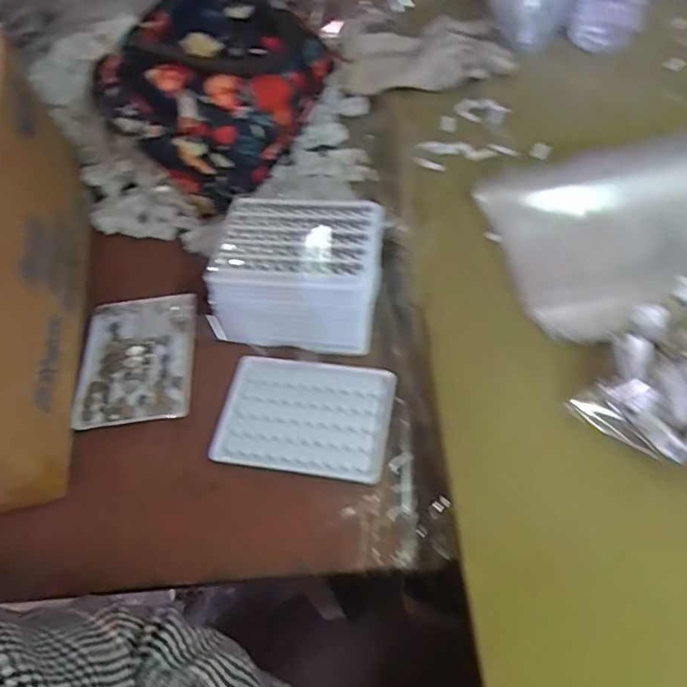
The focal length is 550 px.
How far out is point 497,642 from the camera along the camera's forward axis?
12.27 inches

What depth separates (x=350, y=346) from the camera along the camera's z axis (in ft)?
1.537

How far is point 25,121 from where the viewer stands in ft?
1.602

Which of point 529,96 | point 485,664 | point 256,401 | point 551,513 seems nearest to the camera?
point 485,664

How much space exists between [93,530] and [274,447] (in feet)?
0.464

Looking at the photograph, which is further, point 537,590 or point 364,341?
point 364,341

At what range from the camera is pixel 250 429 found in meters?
0.442

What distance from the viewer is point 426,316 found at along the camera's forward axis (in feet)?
1.428

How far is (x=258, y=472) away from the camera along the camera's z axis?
0.423m

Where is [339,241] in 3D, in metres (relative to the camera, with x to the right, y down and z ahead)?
(-0.003, -0.081, 0.434)

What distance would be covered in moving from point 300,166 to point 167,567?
41.9 cm

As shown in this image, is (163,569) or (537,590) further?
(163,569)

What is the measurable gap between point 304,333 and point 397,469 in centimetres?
13.8

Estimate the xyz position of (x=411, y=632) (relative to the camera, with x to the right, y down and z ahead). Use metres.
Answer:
(0.117, 0.491, 0.937)

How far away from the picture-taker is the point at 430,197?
0.507m

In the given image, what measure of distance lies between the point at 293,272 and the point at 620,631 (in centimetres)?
31.5

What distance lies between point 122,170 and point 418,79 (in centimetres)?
33.6

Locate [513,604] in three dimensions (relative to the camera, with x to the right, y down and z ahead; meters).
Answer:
(0.100, 0.152, 0.320)

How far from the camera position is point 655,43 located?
613 millimetres

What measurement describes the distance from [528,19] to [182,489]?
0.633 metres

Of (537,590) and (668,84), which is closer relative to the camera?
(537,590)

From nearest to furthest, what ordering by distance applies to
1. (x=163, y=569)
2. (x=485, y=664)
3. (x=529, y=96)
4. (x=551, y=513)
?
1. (x=485, y=664)
2. (x=551, y=513)
3. (x=163, y=569)
4. (x=529, y=96)

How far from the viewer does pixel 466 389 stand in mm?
404
